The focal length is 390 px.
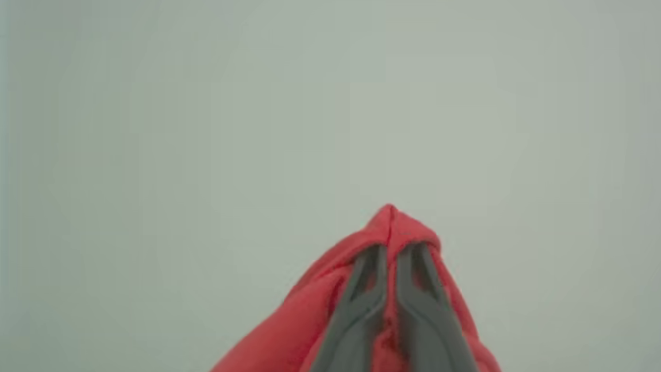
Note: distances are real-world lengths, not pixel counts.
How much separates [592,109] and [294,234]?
0.396 meters

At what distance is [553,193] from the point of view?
0.417 m

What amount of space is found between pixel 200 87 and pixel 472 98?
366 mm

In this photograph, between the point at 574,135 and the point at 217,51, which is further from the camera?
the point at 217,51

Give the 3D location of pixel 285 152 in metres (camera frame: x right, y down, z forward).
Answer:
(-0.057, -0.043, 0.534)

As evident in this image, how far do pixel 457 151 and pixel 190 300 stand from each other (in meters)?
0.442

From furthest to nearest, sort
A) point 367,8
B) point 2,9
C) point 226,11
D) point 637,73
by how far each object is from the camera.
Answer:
1. point 2,9
2. point 226,11
3. point 367,8
4. point 637,73

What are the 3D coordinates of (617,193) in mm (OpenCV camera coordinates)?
(324, 6, 392)

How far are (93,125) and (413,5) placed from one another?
1.618ft

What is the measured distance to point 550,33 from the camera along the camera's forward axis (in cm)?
41.9

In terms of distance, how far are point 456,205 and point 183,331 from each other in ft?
1.470

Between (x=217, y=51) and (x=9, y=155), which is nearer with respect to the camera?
(x=217, y=51)

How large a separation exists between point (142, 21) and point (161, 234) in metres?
0.302

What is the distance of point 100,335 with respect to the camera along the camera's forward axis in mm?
647

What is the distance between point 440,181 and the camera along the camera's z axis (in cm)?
46.5

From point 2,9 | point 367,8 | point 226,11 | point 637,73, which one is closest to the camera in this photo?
point 637,73

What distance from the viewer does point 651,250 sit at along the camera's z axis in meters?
0.378

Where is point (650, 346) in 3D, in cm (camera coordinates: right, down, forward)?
(37.1, 18.4, 37.4)

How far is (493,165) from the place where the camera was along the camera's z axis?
441mm

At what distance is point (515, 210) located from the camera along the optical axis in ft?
1.421

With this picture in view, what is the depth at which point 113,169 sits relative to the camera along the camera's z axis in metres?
0.625

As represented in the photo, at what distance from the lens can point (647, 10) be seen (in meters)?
0.383

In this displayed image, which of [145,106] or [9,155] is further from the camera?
[9,155]
